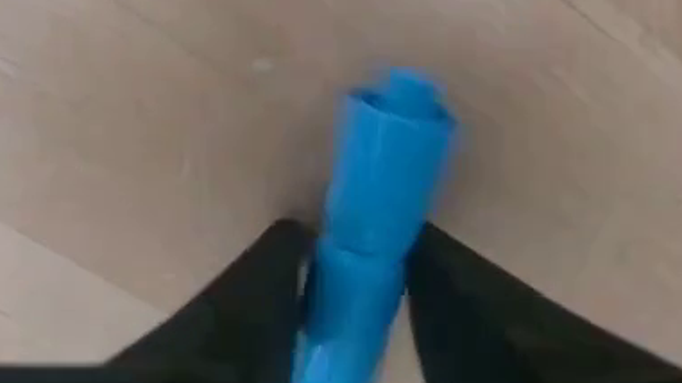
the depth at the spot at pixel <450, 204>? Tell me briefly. Somewhere near 107 millimeters.
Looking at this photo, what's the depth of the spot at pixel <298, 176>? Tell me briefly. The spot at pixel <298, 176> sits about 102 millimeters away.
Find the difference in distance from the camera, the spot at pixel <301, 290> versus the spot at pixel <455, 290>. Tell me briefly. by 23 millimeters
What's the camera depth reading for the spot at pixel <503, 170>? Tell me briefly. Close to 105 millimeters.
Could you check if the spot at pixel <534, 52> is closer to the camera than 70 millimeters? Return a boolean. false
